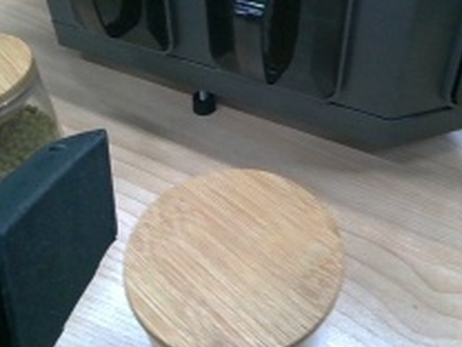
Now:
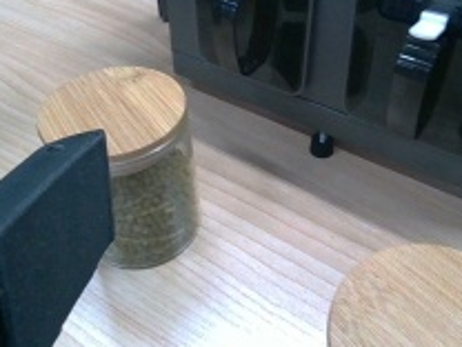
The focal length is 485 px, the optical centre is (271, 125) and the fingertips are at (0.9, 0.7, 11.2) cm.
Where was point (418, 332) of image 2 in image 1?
[211, 245]
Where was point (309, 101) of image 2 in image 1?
[180, 58]
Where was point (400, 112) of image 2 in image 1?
[247, 56]
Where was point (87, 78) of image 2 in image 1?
out of view
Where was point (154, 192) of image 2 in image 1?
[16, 155]
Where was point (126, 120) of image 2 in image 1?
out of view
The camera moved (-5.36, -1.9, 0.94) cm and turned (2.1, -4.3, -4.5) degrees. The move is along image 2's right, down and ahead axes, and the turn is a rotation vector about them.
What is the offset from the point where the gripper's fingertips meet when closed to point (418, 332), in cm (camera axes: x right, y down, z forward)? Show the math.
Same point in image 1: (211, 245)
Lens distortion: small
With the camera's turn undone = (211, 245) rotated by (-2.1, 4.3, 4.5) degrees = (237, 259)
Shift in x = 237 - 418 = -181 px
Pixels from centre = 237 - 271 = -34 px
Depth = (focal length * move right - pixels from centre * move ahead) / shift = (485 * (-5.36) - (-34) * 0.94) / (-181) = (-2599.6 - (-31.96)) / (-181) = -2567.64 / (-181) = 14.2 cm
Right of the camera = (x - centre x) * depth / focal length = (418 - 271) * 14.2 / 485 = 4.3 cm
Down from the camera = (y - centre y) * depth / focal length = (332 - 125) * 14.2 / 485 = 6.1 cm
From the fingertips = (right, down, depth) - fingertips = (4.3, 6.1, 14.2) - (0.9, 0.7, 11.2) = (3.4, 5.4, 3.0) cm
If I closed now, would that point be between the fingertips? no
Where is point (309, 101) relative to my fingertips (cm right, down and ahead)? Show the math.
Same point in image 1: (180, 58)
Lens distortion: small
With the camera's turn undone = (180, 58) rotated by (-2.1, 4.3, 4.5) degrees = (222, 71)
Shift in x = 222 - 309 = -87 px
Pixels from centre = 222 - 271 = -49 px
Depth = (focal length * move right - pixels from centre * move ahead) / shift = (485 * (-5.36) - (-49) * 0.94) / (-87) = (-2599.6 - (-46.06)) / (-87) = -2553.54 / (-87) = 29.4 cm
Right of the camera = (x - centre x) * depth / focal length = (309 - 271) * 29.4 / 485 = 2.3 cm
Down from the camera = (y - centre y) * depth / focal length = (101 - 125) * 29.4 / 485 = -1.5 cm
From the fingertips = (right, down, depth) - fingertips = (2.3, -1.5, 29.4) - (0.9, 0.7, 11.2) = (1.4, -2.2, 18.2) cm
If I closed now, would that point be between the fingertips? no
